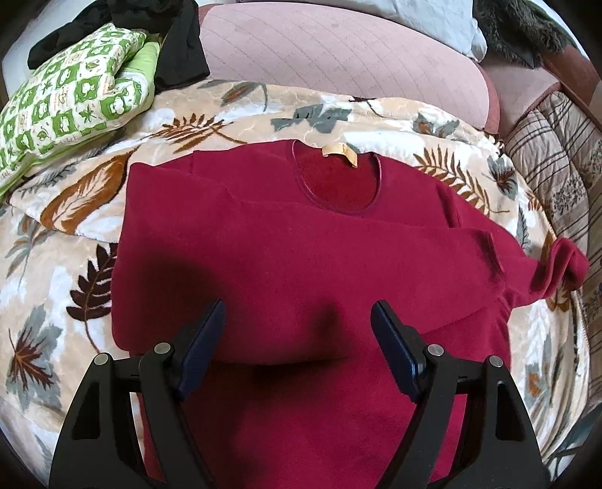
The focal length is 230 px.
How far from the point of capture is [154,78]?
24.6cm

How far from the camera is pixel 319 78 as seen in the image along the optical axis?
0.304 meters

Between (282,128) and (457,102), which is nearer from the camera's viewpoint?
(282,128)

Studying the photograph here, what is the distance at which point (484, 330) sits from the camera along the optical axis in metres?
0.156

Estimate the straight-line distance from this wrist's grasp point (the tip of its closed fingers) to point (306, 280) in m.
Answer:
0.021

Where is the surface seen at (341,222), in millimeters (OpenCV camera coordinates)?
(33, -19, 176)

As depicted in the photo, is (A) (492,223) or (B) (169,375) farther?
(A) (492,223)

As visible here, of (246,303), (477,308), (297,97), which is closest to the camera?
(246,303)

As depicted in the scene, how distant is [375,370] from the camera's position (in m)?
0.135

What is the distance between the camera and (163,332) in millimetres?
117

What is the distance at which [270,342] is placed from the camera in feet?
0.420

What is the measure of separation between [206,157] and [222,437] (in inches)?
9.57

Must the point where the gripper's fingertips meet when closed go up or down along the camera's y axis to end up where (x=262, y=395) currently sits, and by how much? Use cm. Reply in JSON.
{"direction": "down", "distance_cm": 5.7}

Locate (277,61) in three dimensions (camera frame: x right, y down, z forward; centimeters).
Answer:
(-3.3, -29.2, 28.0)

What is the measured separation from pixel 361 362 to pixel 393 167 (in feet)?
0.715

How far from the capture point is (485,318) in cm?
16.3

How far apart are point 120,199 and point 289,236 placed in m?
0.196

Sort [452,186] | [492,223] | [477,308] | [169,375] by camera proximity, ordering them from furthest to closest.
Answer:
1. [452,186]
2. [492,223]
3. [477,308]
4. [169,375]

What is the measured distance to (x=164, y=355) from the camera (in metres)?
0.067

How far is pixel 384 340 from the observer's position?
0.096 metres

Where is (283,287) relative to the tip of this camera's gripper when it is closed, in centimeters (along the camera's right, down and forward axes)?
(-0.9, -1.0, 1.0)

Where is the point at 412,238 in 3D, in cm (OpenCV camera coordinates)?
(10.0, -0.7, 18.5)

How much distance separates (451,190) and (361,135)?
0.136 m

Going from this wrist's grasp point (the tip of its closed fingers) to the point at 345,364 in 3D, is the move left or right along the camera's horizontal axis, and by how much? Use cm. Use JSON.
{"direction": "right", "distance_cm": 3.1}

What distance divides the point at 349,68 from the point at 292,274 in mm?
359

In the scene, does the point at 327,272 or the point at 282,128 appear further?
the point at 282,128

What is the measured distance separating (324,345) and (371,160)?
21.3 cm
